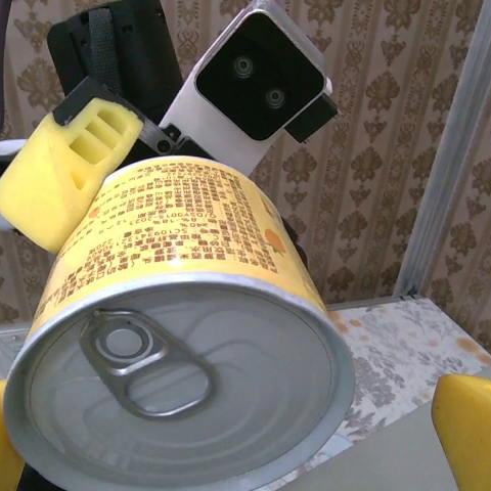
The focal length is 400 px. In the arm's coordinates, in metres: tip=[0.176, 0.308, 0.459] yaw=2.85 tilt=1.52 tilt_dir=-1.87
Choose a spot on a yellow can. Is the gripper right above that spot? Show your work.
Yellow can: at (183, 362)
Spot straight below the gripper: (236, 397)
Offset right in the image ≈ -0.012 m
Offset up in the image ≈ -0.007 m (measured in the arm's xy plane; from this camera angle, the point appears above the landing spot)
Image right, in the arm's axes = (cos(yaw), sin(yaw)) = (cos(2.85), sin(2.85)) = (-0.958, 0.287)
Image up, in the arm's axes = (-sin(yaw), cos(yaw)) = (-0.287, -0.958)
Move = offset right × image right + offset up × image up = -0.012 × (-0.958, 0.287) + (-0.007) × (-0.287, -0.958) = (0.014, 0.003) m
Target = tip + move = (0.176, 0.308) + (0.014, 0.003) = (0.190, 0.311) m
Length of the move = √(0.014² + 0.003²) = 0.014 m
Lined up (within 0.02 m)? 0.014 < 0.02, so yes
